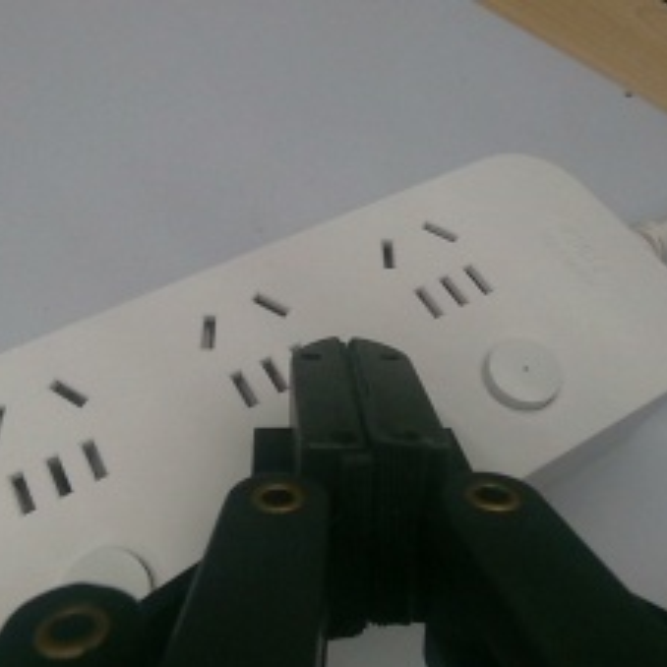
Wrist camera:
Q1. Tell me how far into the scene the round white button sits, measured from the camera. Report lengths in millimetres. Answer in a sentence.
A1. It's roughly 119 mm from the lens.

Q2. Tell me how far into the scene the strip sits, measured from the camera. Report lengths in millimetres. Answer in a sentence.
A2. It's roughly 112 mm from the lens.

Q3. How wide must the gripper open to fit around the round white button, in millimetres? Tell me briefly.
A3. Approximately 15 mm.

